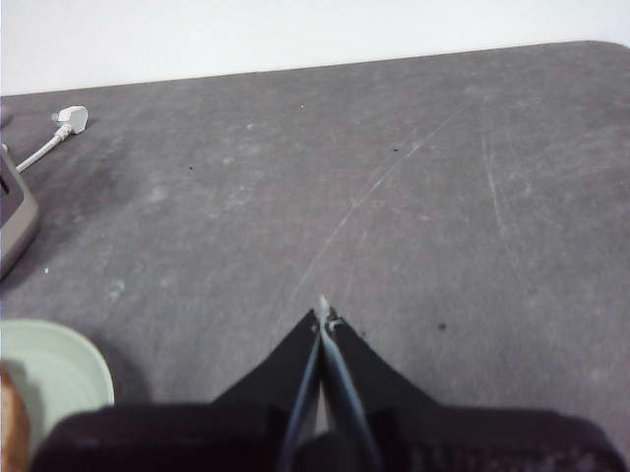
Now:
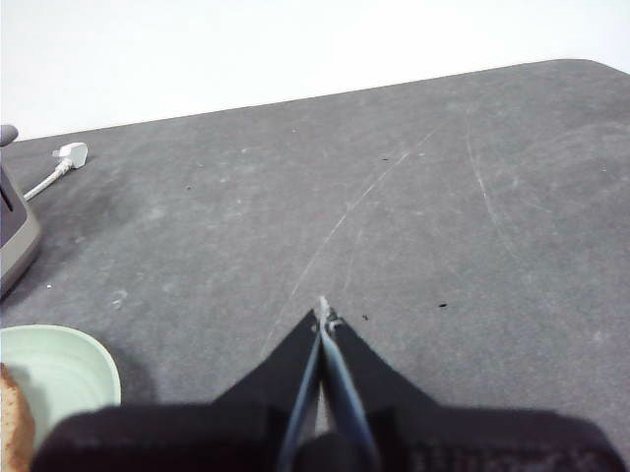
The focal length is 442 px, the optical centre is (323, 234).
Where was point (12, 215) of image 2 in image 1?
[9, 198]
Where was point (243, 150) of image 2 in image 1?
[249, 126]
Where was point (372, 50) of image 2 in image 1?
[391, 20]
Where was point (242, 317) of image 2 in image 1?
[239, 322]
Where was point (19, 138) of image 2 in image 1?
[18, 91]
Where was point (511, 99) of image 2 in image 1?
[532, 87]
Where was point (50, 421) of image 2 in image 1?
[47, 420]
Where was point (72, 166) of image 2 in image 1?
[72, 132]
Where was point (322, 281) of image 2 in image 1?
[322, 289]
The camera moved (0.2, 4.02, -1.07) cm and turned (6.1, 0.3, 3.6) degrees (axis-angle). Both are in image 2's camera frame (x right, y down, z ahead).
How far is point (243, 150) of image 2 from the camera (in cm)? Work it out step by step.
Same point in image 1: (249, 126)
Lens distortion: small
Without the rotation = (249, 126) rotated by (-6.1, -0.3, -3.6) degrees = (243, 179)
Shift in y = 179 - 150 = 29 px
Pixels from centre = 179 - 234 = -55 px
Depth = (focal length · move down - pixels from centre · move ahead) / shift = (442 · 4.02 - (-55) · (-1.07)) / 29 = (1776.84 - 58.85) / 29 = 1717.99 / 29 = 59.2 cm
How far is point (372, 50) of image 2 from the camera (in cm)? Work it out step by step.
Same point in image 1: (391, 20)
Lens distortion: small
Without the rotation = (391, 20) rotated by (-6.1, -0.3, -3.6) degrees = (374, 72)
Shift in y = 72 - 50 = 22 px
Pixels from centre = 72 - 234 = -162 px
Depth = (focal length · move down - pixels from centre · move ahead) / shift = (442 · 4.02 - (-162) · (-1.07)) / 22 = (1776.84 - 173.34) / 22 = 1603.5 / 22 = 72.9 cm
